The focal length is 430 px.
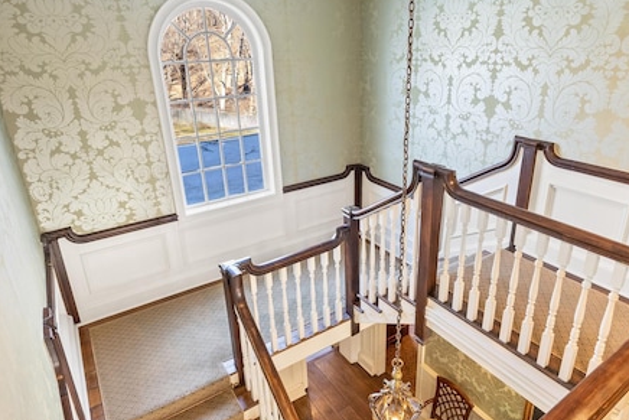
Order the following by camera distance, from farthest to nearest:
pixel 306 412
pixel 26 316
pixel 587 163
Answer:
pixel 306 412 > pixel 587 163 > pixel 26 316

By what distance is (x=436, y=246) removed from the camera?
2.47m

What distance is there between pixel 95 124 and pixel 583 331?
361cm

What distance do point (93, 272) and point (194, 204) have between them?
1.02 m

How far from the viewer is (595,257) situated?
1.68 metres

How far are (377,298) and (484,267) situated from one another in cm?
79

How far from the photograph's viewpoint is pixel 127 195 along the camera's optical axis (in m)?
3.73

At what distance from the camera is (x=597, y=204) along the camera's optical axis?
9.03 ft

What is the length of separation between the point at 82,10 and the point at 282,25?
1618mm

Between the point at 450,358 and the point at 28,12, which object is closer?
the point at 28,12

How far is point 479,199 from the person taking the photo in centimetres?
212

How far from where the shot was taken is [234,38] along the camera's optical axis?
3955 millimetres

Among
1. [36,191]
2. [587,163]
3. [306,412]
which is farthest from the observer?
[306,412]

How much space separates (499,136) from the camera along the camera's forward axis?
3275 millimetres

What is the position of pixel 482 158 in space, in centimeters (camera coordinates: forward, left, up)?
(345, -140, 43)

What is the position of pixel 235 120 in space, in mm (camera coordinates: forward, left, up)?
(4199, 751, 877)

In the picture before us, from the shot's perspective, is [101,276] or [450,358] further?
[450,358]

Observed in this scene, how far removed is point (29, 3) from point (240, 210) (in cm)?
226

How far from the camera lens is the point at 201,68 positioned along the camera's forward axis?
13.1 feet

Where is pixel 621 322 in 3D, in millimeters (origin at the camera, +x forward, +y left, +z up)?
(2292, -1710, -624)

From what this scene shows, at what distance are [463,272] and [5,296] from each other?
7.29 feet

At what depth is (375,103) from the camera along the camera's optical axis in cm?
446

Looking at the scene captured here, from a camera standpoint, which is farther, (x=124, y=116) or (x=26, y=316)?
(x=124, y=116)
